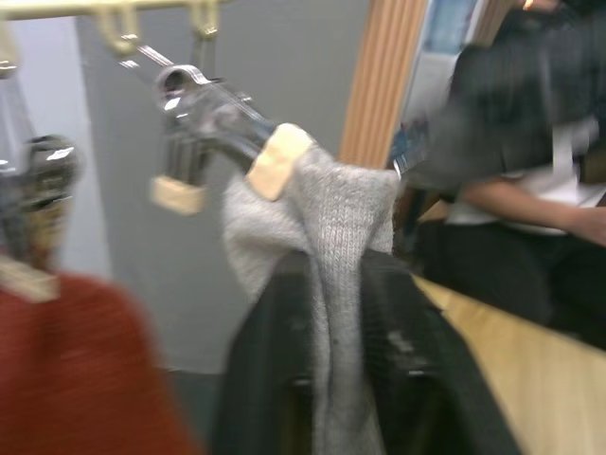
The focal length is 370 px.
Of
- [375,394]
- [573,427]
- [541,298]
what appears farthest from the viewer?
[541,298]

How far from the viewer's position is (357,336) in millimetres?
78

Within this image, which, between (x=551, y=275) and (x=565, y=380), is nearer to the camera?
(x=565, y=380)

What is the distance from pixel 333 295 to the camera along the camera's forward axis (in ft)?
0.265

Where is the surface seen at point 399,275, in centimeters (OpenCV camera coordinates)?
(2.0, 1.0, 7.5)

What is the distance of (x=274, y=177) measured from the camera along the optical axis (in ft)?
0.314

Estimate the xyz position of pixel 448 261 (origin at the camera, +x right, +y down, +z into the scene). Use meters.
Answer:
(0.351, 0.087, 0.885)

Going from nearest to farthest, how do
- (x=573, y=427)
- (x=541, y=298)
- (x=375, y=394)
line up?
(x=375, y=394) → (x=573, y=427) → (x=541, y=298)

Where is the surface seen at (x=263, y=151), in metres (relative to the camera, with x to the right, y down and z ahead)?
(-0.010, -0.019, 0.097)

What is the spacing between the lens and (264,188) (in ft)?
0.319

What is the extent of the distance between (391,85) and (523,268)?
72.8cm

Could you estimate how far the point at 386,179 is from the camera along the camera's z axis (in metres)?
0.087

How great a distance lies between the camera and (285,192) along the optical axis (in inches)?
3.72

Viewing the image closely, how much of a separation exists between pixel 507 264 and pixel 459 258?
0.355 feet

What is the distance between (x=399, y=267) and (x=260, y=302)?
0.029m

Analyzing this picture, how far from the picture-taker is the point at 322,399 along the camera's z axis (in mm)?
78

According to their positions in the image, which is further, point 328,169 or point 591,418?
point 591,418

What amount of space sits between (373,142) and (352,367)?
0.288 metres

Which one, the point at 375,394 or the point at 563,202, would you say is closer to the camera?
the point at 375,394

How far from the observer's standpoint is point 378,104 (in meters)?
0.325

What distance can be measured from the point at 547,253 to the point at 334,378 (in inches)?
39.07

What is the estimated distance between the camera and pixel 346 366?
79 mm

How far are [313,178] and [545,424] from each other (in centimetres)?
37.3
